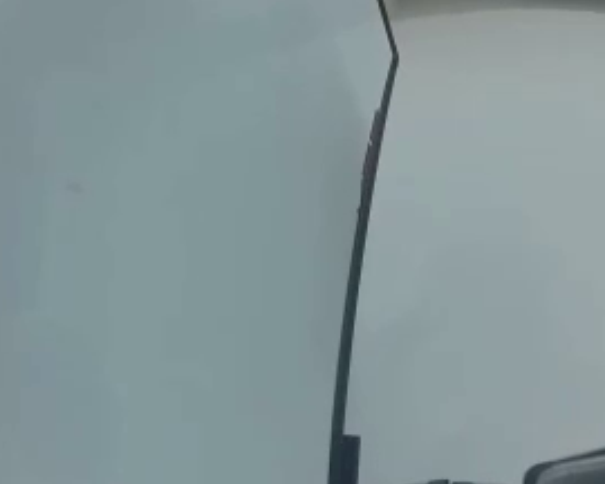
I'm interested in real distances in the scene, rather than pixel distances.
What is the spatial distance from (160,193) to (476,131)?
0.942 metres

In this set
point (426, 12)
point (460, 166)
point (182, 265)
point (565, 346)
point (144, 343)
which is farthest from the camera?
point (426, 12)

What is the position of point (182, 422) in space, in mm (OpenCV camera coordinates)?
(-71, 92, 177)

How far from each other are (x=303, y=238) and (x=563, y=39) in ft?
4.500

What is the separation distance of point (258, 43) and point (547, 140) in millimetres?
858

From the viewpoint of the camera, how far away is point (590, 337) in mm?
479

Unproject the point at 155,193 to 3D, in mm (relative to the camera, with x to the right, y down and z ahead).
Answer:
(-75, -25, 187)

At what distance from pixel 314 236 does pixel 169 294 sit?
15.7 cm

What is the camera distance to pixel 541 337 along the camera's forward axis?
53.4 centimetres

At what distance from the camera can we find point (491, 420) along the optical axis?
0.510 meters

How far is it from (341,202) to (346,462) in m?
0.267

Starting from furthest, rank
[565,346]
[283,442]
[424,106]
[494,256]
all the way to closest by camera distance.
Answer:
[424,106]
[494,256]
[565,346]
[283,442]

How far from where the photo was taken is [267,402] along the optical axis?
235 millimetres

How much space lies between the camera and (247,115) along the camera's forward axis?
0.250 metres

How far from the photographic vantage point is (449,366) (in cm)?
60.7

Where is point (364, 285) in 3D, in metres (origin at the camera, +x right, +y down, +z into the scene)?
(0.142, 0.102, 0.807)

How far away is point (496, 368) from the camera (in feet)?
1.815

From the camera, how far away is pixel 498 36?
1.102 meters

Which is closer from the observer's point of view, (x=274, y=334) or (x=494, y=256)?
(x=274, y=334)

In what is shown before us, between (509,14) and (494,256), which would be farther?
(509,14)

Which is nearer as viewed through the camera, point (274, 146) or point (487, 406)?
point (274, 146)

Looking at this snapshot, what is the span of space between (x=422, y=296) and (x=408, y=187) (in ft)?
1.070

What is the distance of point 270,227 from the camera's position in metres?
0.265
